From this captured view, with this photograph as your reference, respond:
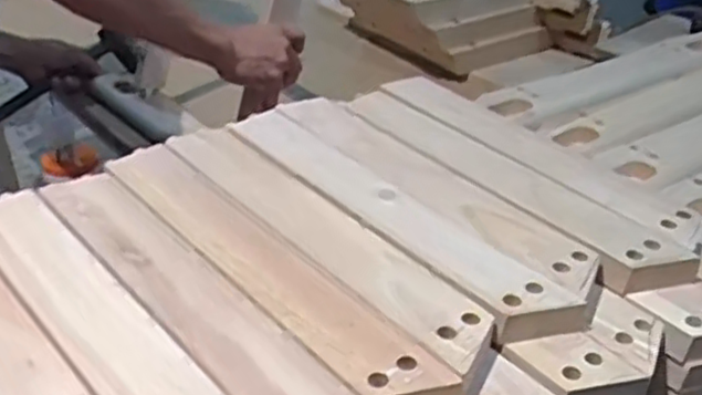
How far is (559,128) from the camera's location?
0.772 meters

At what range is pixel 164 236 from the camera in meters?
0.454

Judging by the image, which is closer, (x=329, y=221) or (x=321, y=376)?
(x=321, y=376)

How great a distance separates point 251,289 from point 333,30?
3.920 ft

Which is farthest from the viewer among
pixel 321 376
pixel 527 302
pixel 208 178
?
pixel 208 178

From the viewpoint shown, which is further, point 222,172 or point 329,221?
point 222,172

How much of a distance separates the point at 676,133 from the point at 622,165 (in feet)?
1.381

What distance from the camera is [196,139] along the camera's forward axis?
1.827 feet

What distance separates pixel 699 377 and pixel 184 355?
282 millimetres

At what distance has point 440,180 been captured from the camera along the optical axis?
50.7cm

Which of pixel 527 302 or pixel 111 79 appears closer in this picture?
pixel 527 302

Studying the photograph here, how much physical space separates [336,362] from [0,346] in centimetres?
15.8

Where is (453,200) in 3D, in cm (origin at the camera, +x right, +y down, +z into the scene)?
(6.6, 0.2, 49.0)

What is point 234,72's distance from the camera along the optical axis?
36.33 inches

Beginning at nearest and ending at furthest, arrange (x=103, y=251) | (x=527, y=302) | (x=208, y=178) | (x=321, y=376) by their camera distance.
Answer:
1. (x=321, y=376)
2. (x=527, y=302)
3. (x=103, y=251)
4. (x=208, y=178)

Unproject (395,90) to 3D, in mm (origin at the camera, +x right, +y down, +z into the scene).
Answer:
(36, -87, 633)

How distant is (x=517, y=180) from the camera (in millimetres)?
508

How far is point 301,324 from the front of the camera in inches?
15.34

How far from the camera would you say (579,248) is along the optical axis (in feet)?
1.455

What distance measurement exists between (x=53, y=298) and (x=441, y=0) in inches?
38.02

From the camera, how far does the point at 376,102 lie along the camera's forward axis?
2.016 feet

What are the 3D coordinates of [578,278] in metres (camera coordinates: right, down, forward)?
(0.126, 0.045, 0.419)

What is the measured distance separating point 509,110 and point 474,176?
1.160 ft
